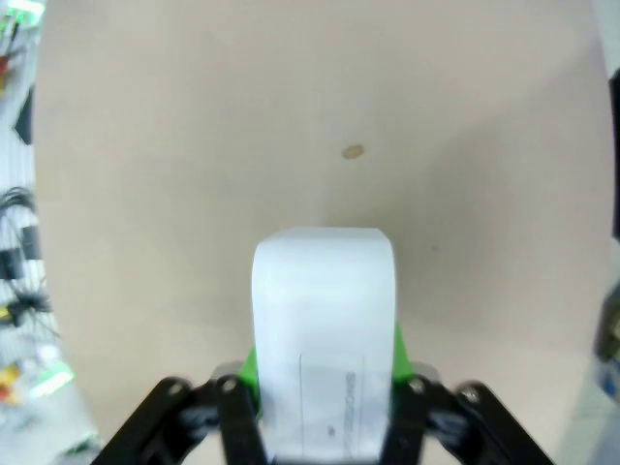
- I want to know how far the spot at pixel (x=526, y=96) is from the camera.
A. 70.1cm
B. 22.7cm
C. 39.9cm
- B
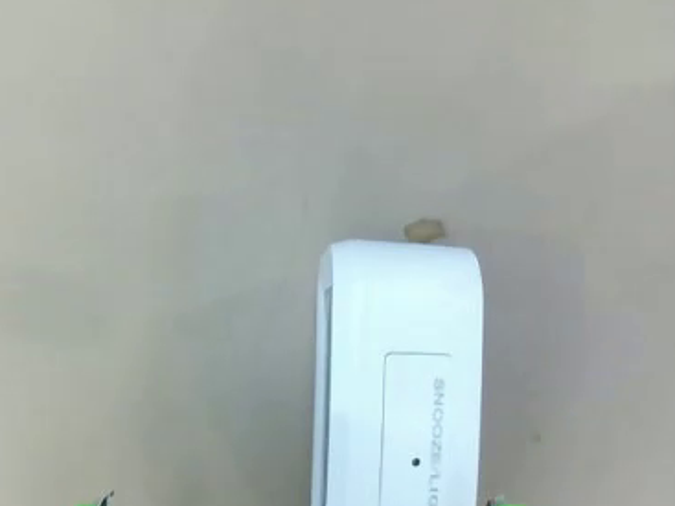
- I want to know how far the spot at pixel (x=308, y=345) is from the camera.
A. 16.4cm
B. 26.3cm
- B
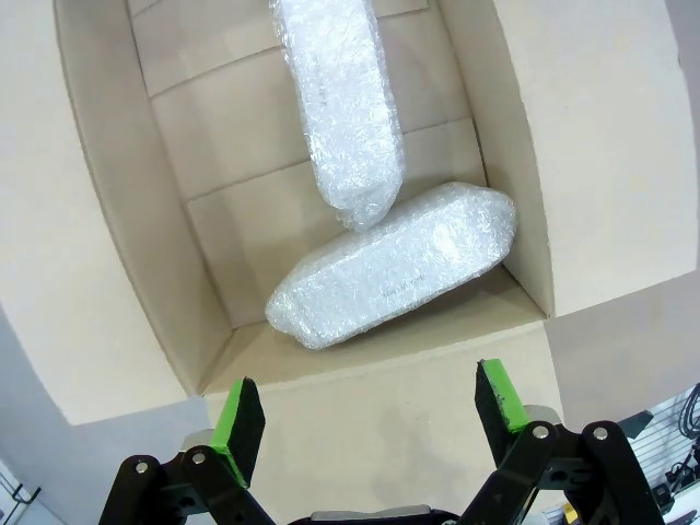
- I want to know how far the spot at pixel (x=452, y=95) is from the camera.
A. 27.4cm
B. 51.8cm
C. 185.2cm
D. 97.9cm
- A
